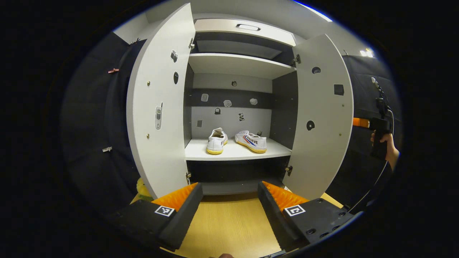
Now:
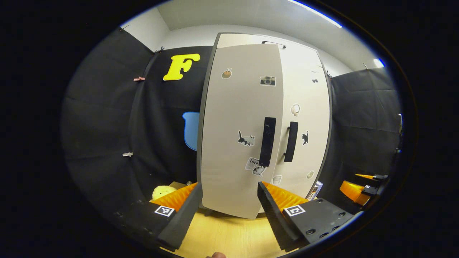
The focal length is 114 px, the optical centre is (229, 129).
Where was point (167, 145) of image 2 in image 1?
hidden
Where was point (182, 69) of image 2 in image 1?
hidden
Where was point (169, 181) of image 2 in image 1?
hidden
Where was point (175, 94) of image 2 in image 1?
hidden
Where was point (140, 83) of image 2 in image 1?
[114, 75]
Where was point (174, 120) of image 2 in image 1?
hidden
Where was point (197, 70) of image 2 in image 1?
hidden
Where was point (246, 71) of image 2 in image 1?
moved
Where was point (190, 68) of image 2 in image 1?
hidden
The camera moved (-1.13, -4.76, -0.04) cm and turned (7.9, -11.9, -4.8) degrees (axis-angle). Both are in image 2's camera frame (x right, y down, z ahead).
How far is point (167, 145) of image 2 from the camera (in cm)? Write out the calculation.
In image 1: hidden, so can't triangulate
Depth ≈ 73.9 cm
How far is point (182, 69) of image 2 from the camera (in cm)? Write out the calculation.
In image 1: hidden, so can't triangulate
Depth ≈ 73.1 cm
